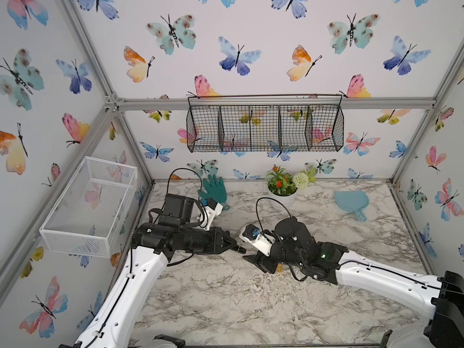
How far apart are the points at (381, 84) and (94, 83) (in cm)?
98.8
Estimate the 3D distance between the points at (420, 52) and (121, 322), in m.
1.104
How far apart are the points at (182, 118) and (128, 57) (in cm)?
24.8
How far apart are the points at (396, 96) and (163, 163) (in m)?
0.999
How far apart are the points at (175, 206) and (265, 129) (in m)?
0.572
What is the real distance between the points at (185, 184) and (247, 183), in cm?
29.8
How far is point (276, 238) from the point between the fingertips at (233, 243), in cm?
12.4
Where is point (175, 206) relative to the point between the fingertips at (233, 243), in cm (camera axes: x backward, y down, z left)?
16.1, -10.6, 11.2
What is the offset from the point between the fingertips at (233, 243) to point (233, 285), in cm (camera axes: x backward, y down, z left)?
-17.8, 17.5, 1.8
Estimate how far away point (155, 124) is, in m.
1.039
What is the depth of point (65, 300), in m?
0.755
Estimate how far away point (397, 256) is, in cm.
98.4
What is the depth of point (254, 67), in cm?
87.5
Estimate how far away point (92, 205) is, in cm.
87.7
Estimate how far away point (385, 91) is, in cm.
92.5
